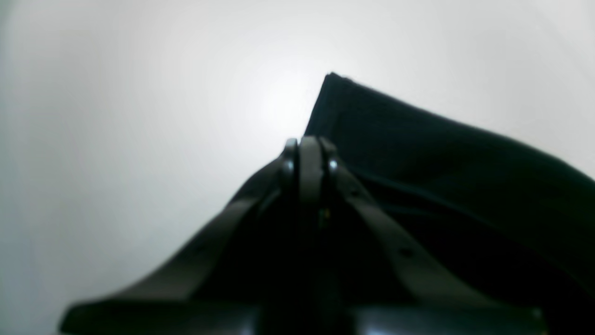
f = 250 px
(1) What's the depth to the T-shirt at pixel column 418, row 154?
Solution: roughly 0.178 m
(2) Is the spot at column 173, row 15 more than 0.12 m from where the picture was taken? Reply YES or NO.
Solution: YES
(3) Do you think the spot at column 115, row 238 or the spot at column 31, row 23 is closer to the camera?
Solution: the spot at column 115, row 238
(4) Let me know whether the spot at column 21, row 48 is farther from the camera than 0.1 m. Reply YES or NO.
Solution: YES
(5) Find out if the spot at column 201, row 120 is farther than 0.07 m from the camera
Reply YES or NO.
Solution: YES
